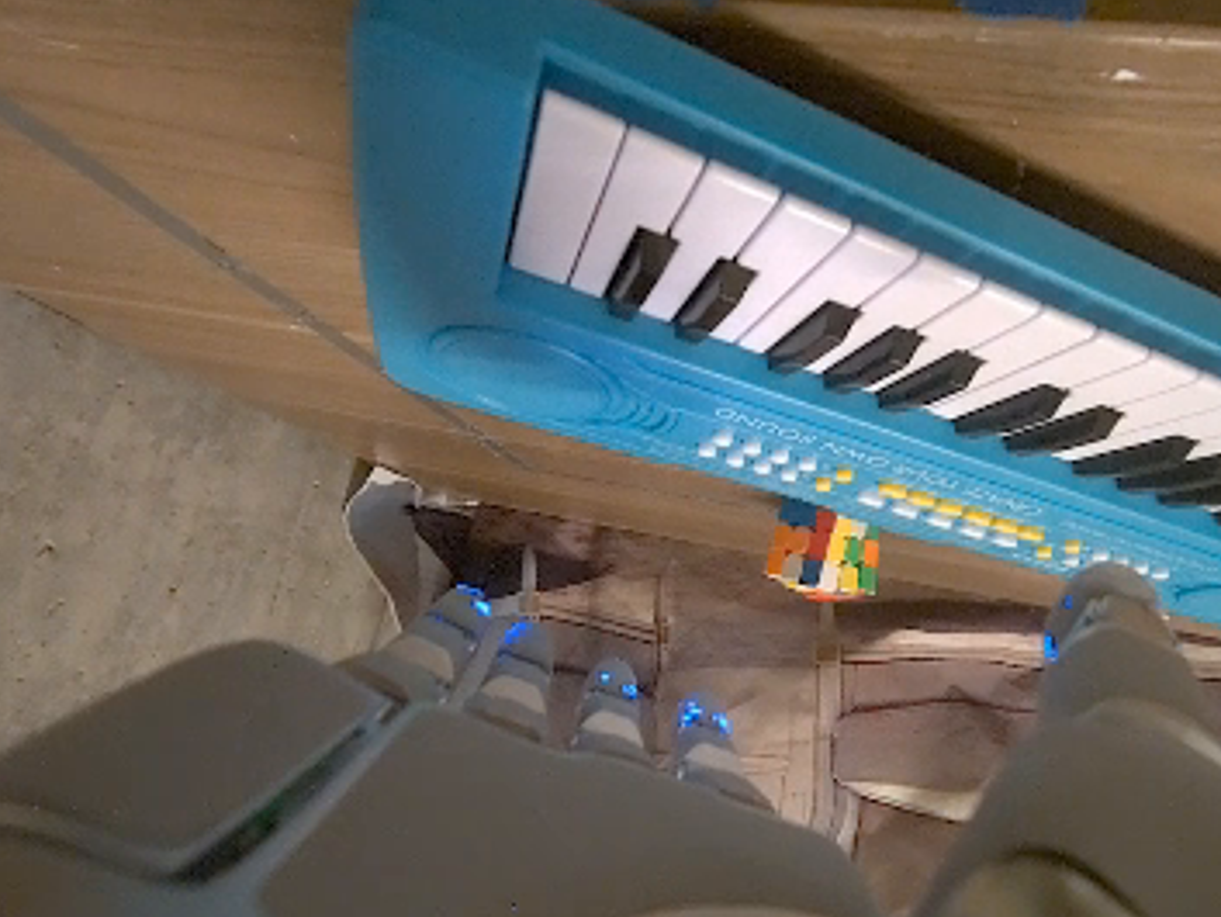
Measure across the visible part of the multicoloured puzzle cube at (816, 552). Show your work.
Physical size ~ 7.5 cm
Opposite edges: (772, 541), (876, 567)
Size in pixels = sqrt((876 - 772)**2 + (567 - 541)**2) = 107 px
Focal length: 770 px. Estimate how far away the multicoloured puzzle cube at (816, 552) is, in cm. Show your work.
Depth = focal length * physical size / size in pixels = 770 * 7.5 / 107 = 54.0 cm
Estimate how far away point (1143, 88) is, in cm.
14.9
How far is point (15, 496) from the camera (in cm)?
48.7
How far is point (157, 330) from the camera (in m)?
0.476
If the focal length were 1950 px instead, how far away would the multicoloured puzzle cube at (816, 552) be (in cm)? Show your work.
Depth = focal length * physical size / size in pixels = 1950 * 7.5 / 107 = 136.7 cm
